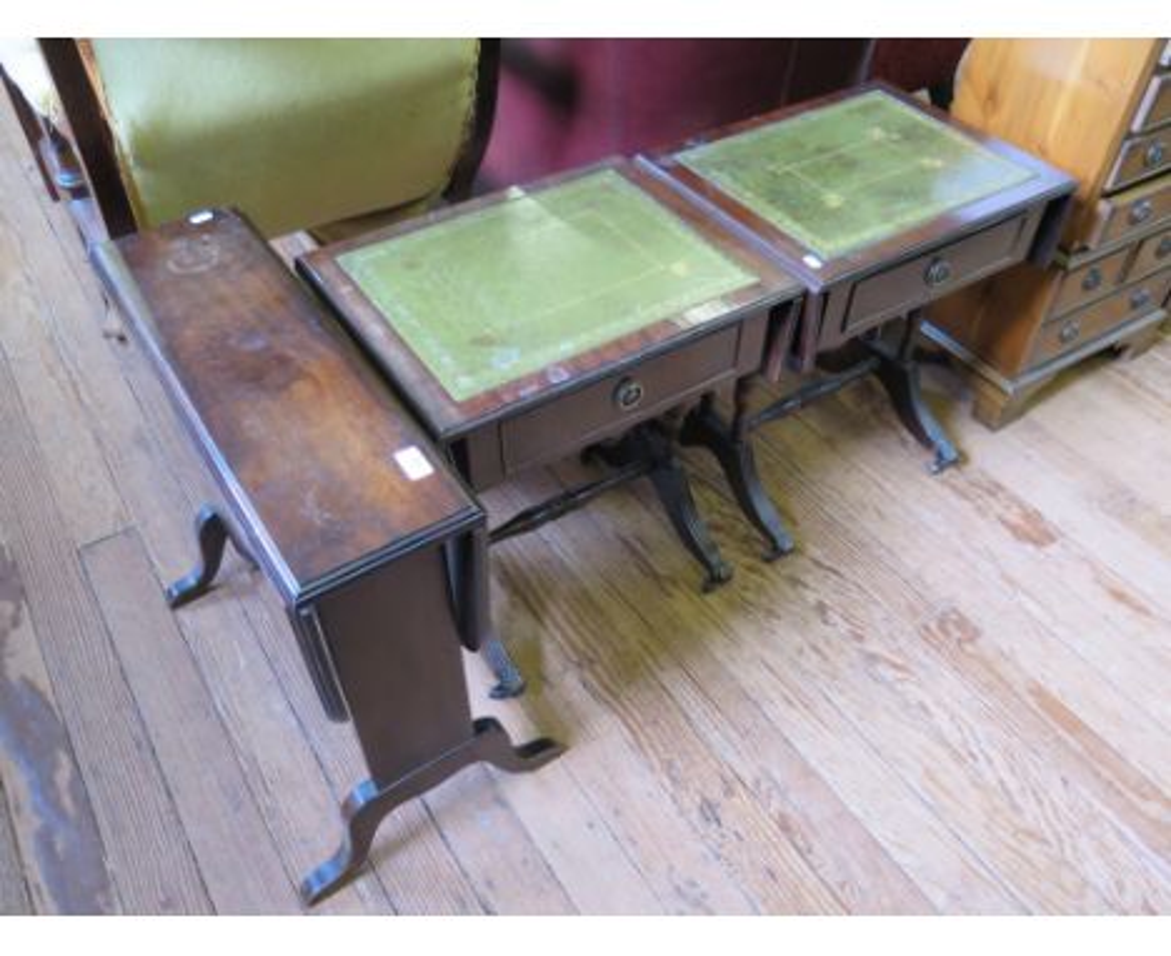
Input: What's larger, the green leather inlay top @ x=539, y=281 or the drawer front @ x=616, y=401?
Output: the green leather inlay top
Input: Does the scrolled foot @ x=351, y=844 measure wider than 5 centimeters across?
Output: no
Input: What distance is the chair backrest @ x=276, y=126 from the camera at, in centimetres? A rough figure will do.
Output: 187 centimeters
